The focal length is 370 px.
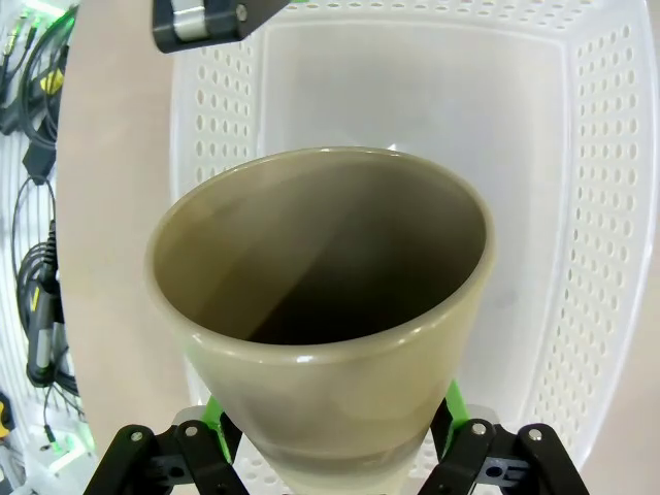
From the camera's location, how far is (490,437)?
0.288 feet

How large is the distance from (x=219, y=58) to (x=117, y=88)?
0.143 metres

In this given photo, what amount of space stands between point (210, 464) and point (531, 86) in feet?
0.823

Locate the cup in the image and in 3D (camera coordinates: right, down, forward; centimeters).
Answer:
(321, 310), at (-0.5, 1.9, 14.5)

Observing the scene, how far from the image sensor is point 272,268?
13.0 centimetres

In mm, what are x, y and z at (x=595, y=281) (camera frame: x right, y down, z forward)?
(139, 10, 165)

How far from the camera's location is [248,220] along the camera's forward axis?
0.117m

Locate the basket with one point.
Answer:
(608, 206)

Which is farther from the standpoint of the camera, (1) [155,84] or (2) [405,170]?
(1) [155,84]

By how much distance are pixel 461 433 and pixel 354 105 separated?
189 mm

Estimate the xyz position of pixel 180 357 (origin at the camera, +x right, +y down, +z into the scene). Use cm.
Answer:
(-11.3, 7.0, 25.8)

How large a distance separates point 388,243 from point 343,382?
69mm

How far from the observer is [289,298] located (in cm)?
13.8

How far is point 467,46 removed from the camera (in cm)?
19.7

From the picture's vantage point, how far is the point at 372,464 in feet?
0.306

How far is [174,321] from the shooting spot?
0.066 m

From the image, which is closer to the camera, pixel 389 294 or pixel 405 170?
pixel 405 170

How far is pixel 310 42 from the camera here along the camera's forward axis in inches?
8.33
